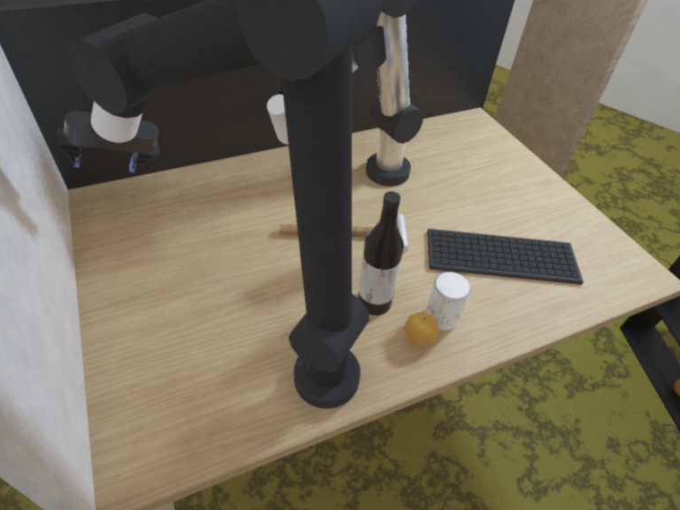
(1) Which lies at a shorter distance from the camera: the keyboard @ (502, 256) or the can @ (448, 299)?
Solution: That's the can.
(2) Work out how far the bottle @ (381, 259) is from the camera's viewpoint. Report lengths in inches.
Solution: Roughly 35.6 inches.
(3) What's the z-distance of the spot at pixel (580, 477) from the camera in inches?
Solution: That's 65.2 inches.
